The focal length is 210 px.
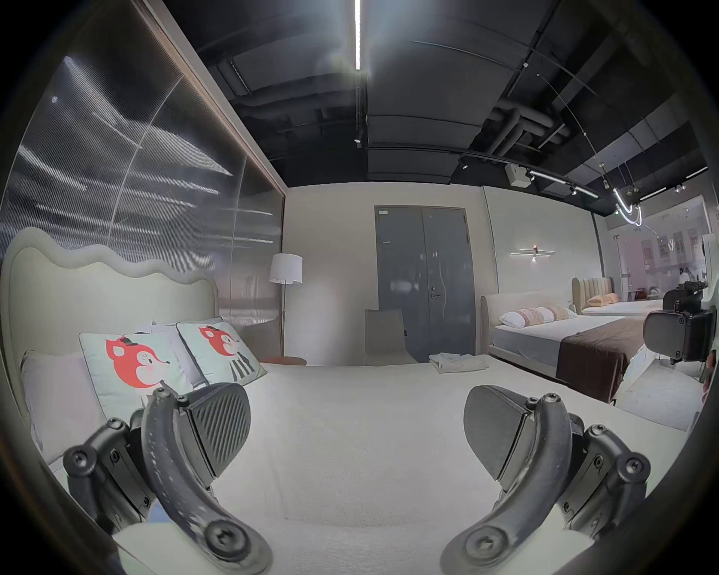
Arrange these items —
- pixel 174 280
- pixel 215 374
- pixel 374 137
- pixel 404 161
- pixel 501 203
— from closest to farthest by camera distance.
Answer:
pixel 215 374
pixel 174 280
pixel 374 137
pixel 404 161
pixel 501 203

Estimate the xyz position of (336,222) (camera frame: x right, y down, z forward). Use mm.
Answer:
(-341, -946, 2998)

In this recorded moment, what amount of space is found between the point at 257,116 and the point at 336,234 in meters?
2.24

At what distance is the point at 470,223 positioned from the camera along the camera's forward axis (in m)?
2.99

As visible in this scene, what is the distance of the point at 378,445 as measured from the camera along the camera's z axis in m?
0.49

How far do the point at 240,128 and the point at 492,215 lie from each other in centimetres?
370.7

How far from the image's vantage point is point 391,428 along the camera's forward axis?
572 mm

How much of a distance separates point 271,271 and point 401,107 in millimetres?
2196

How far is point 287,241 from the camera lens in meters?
2.97

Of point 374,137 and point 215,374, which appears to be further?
point 374,137

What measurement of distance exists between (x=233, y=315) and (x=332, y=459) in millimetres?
1705

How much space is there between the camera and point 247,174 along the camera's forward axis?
1.93 meters

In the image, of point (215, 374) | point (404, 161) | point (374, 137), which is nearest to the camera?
point (215, 374)

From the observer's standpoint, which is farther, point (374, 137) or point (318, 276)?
point (318, 276)

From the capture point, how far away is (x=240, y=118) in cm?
223.1

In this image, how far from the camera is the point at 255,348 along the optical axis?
2068 millimetres

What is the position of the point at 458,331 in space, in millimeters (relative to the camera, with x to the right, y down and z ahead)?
(1443, 656, 2866)

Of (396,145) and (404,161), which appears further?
(404,161)

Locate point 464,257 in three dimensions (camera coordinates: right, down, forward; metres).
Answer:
(1.560, -0.442, 2.944)

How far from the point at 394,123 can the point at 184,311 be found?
2.56m

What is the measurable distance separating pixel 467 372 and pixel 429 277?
2055 mm

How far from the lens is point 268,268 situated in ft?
8.34

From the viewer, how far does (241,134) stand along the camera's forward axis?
159.1cm
